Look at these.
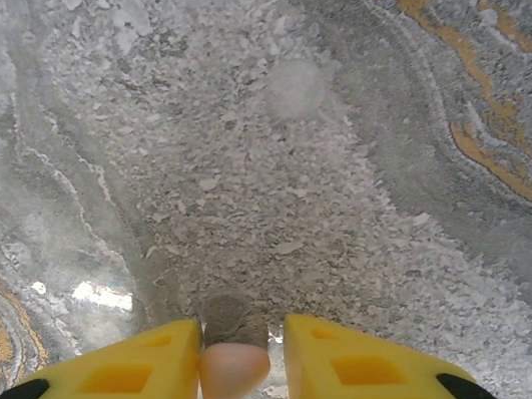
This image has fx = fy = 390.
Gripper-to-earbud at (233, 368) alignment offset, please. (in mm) In the wrist camera view, aligning the jaws with the earbud at (233, 368) takes a move of 2 mm left and 2 mm down.
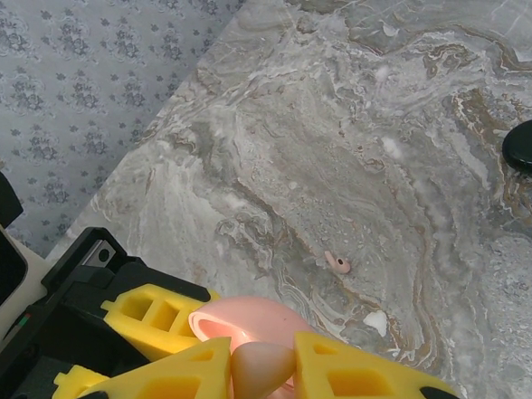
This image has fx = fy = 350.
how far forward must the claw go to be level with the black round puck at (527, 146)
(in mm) The forward offset of the black round puck at (527, 146) from the gripper's fingertips along the tool axis is 211 mm.
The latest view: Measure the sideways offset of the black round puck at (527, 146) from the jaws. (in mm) The arm's lateral step to align the jaws with the black round puck at (527, 146) is 215 mm right.
